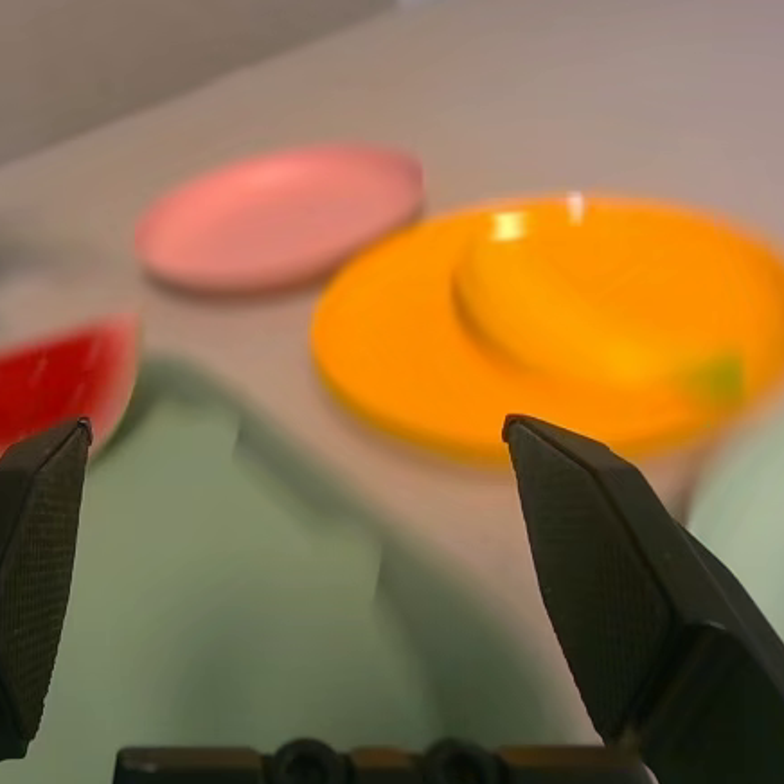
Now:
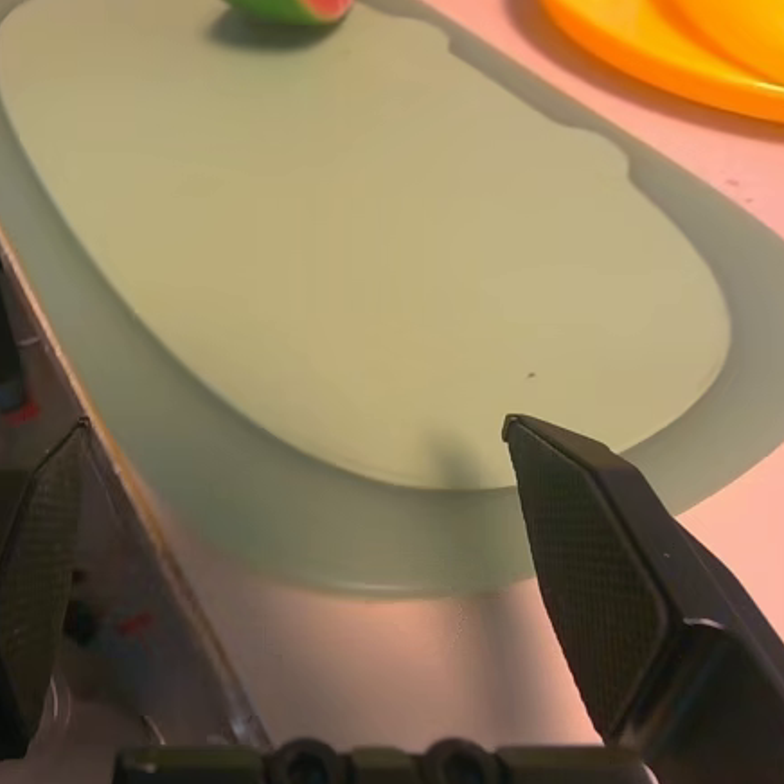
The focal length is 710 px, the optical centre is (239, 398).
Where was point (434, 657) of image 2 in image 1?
out of view
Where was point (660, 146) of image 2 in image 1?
[431, 526]
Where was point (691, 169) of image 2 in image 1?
[457, 556]
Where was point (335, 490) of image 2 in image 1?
out of view
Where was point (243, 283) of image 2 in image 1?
out of view
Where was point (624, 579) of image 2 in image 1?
on the gripper
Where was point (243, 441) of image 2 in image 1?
out of view
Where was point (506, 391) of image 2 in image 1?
out of view
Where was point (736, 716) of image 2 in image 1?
on the gripper
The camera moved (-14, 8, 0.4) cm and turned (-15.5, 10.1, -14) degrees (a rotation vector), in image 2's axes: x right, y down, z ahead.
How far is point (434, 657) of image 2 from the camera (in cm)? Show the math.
Match in image 1: out of view, so can't triangulate
Depth by eye ≈ 13.1 cm
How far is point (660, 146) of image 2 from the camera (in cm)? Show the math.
Match in image 1: (431, 526)
Lens distortion: small
Without the rotation = (431, 526) rotated by (15.5, -10.1, 14) degrees = (288, 359)
Parallax in x = 288 - 660 = -372 px
Pixels from centre = 288 - 239 = 49 px
Depth = (focal length · move right - pixels from centre · move ahead) / parallax = (710 · (-14) - 49 · 0.4) / (-372) = (-9940 - 19.6) / (-372) = -9959.6 / (-372) = 26.8 cm
